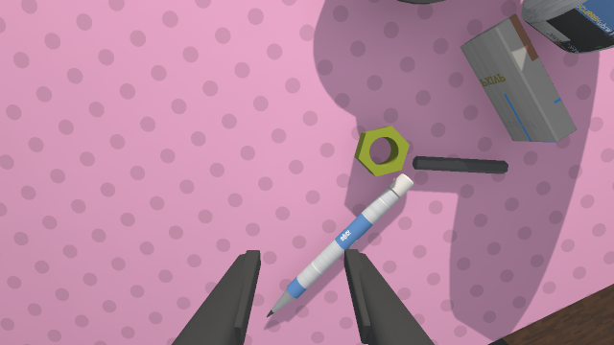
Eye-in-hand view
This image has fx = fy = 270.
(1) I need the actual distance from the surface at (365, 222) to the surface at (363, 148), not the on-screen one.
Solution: approx. 1.8 in
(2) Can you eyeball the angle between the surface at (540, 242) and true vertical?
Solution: approx. 90°
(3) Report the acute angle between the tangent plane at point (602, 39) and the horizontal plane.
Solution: approx. 86°
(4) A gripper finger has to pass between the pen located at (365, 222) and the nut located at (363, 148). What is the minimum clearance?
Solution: approx. 0.2 in
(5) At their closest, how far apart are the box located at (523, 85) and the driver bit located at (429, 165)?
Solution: approx. 0.5 in
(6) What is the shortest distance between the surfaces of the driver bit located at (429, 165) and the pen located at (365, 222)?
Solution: approx. 0.3 in
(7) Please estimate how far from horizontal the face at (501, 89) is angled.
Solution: approx. 90°
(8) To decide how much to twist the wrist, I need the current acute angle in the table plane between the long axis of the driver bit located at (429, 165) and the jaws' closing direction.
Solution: approx. 3°
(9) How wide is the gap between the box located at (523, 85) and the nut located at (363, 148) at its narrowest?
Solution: approx. 2.3 in
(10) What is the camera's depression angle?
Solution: approx. 82°
